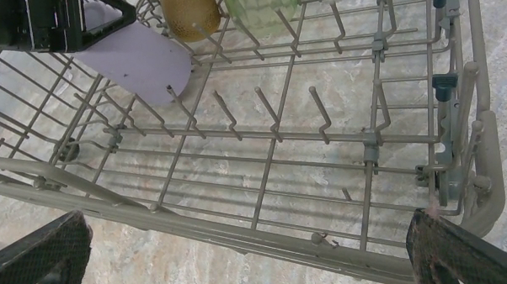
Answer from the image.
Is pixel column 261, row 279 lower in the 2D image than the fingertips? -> Yes.
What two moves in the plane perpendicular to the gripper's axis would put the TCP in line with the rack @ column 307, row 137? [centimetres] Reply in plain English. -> Move 5.7 cm to the right and 8.4 cm down.
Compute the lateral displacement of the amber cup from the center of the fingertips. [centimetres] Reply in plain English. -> That's 6.6 cm to the left.
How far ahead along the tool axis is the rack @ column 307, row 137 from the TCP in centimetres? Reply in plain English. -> About 19.1 cm, forward only.
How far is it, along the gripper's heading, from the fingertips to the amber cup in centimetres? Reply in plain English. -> About 33.8 cm.
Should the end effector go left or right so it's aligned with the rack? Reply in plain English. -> My answer: right.
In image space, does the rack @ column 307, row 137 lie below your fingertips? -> No.
